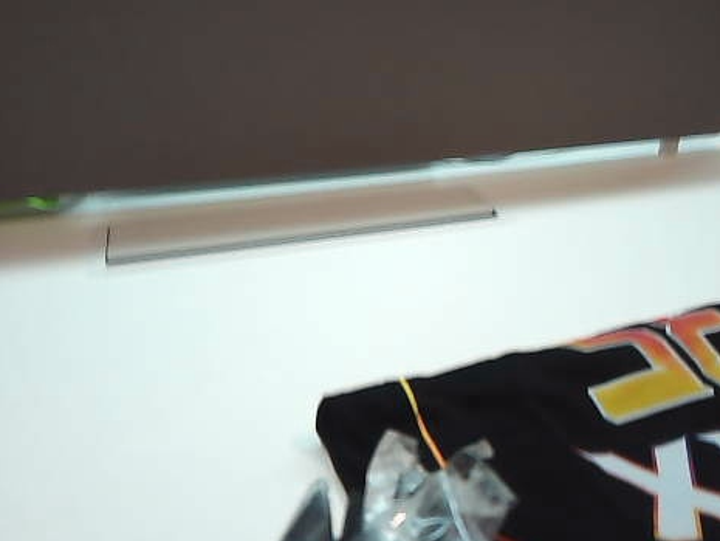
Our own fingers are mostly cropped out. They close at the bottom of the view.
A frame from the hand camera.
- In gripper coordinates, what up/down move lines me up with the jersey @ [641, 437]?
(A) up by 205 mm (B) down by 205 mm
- (B)
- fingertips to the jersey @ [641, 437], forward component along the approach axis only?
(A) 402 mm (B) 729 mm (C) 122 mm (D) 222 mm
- (D)
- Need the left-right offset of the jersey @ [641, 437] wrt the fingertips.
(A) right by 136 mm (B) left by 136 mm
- (A)
